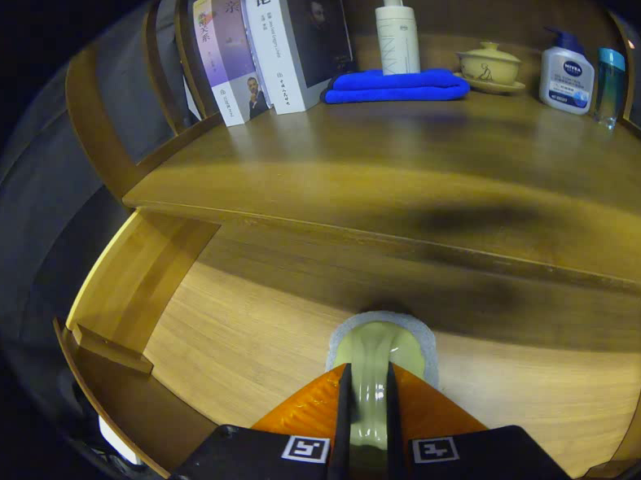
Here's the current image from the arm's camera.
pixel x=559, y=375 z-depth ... 10.9 centimetres
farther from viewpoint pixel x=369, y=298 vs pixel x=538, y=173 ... pixel x=369, y=298
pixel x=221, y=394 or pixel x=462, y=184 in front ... pixel x=462, y=184
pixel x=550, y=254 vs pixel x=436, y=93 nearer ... pixel x=550, y=254
